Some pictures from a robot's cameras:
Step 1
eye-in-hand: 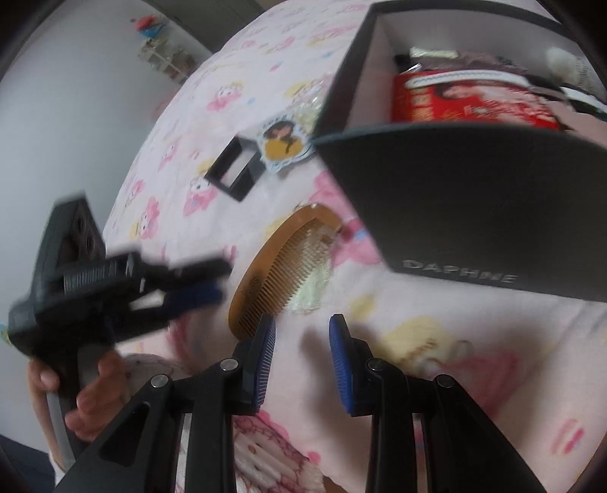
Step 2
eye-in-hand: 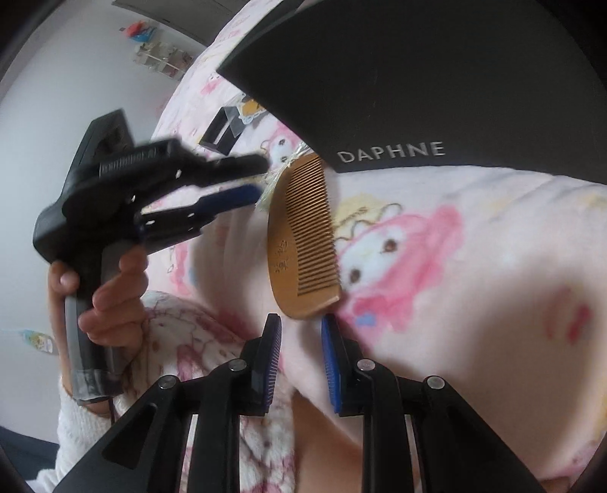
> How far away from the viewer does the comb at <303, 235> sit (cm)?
roughly 14.9 cm
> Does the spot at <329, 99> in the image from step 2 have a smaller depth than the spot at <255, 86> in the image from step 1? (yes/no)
yes
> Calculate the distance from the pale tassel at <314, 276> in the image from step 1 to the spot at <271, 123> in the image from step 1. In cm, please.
roughly 20.5 cm
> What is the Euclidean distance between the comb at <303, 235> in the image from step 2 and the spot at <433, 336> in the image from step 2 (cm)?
roughly 9.7 cm
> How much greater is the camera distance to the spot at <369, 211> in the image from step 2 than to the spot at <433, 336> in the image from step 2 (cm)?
roughly 4.2 cm
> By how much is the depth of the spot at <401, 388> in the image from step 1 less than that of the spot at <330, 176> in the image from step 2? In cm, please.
8.9 cm
